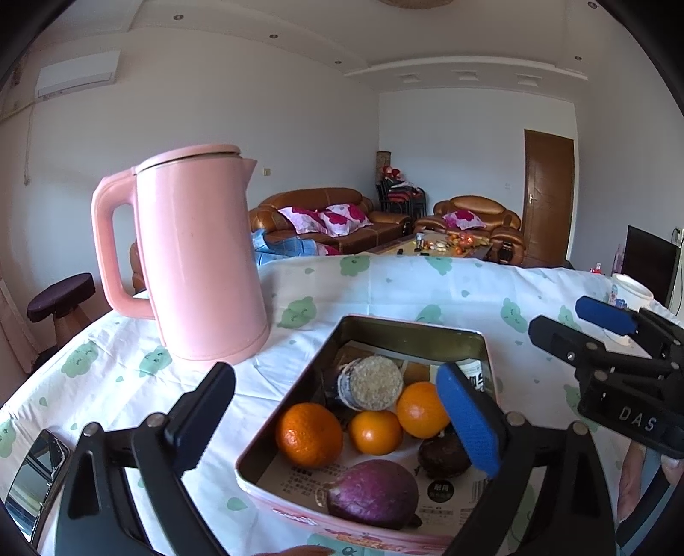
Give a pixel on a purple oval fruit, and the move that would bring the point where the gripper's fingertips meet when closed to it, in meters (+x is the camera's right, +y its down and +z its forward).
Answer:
[372, 491], offset (0.018, 0.061, -0.032)

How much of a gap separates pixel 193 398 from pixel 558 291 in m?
0.506

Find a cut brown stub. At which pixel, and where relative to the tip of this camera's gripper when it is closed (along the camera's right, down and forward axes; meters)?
(372, 382), offset (0.025, 0.024, 0.031)

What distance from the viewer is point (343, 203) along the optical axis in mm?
3277

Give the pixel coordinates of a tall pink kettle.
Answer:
(197, 256)

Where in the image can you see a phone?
[33, 478]

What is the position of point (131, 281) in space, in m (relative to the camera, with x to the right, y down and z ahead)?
(-1.757, -0.098, 1.752)

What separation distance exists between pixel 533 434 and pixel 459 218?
3668 millimetres

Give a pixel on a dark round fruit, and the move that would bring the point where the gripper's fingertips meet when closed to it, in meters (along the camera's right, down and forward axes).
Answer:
(442, 455), offset (0.070, 0.070, 0.003)

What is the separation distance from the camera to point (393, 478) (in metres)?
0.105

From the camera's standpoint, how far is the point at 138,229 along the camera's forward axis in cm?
20.5

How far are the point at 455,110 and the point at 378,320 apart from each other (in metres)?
4.663

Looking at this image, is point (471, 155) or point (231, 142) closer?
point (231, 142)

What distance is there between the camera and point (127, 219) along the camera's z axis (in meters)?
1.604

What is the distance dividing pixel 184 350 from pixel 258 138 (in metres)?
2.881

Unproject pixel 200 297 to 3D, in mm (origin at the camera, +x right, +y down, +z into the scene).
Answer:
(-135, 4, 239)

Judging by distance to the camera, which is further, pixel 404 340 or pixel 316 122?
pixel 316 122

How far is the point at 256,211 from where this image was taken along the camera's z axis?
249.5 cm

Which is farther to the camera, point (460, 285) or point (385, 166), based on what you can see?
point (385, 166)

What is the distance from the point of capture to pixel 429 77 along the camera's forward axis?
113.10 inches

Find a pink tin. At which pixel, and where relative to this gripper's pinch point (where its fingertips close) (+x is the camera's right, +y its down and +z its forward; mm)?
(483,342), offset (144, 13, 90)

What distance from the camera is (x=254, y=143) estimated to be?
2.413 m

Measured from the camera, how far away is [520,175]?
301.1cm
